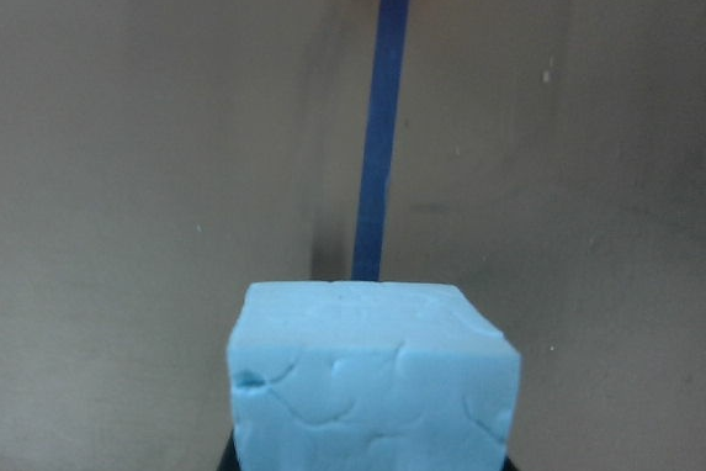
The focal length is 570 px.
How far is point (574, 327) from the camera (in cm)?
22.3
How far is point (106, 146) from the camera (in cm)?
21.6
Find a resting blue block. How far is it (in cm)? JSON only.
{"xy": [373, 389], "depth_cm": 11.5}
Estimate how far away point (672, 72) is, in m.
0.214
